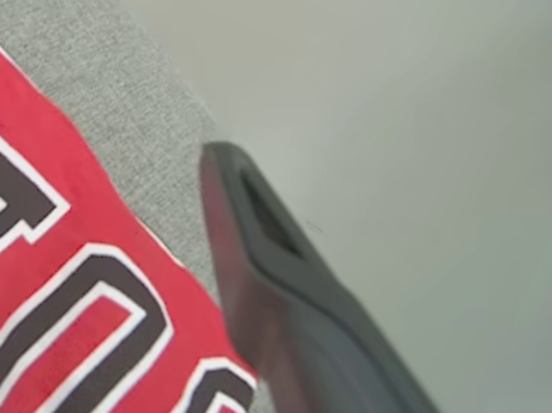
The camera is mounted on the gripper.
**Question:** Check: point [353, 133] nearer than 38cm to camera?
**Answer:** No.

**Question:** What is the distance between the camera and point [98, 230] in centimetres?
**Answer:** 13.8cm.

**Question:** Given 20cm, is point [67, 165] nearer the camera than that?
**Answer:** Yes.

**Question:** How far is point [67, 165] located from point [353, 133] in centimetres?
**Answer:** 65.0cm.

